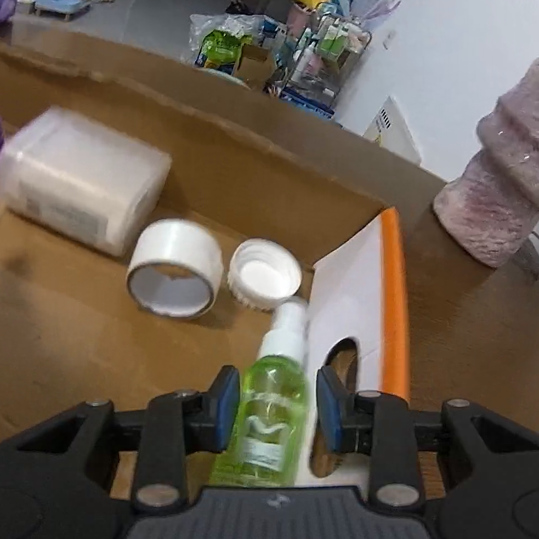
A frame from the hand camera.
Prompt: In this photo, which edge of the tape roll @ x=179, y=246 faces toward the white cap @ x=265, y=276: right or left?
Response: Right.

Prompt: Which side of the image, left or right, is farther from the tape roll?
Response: Right.

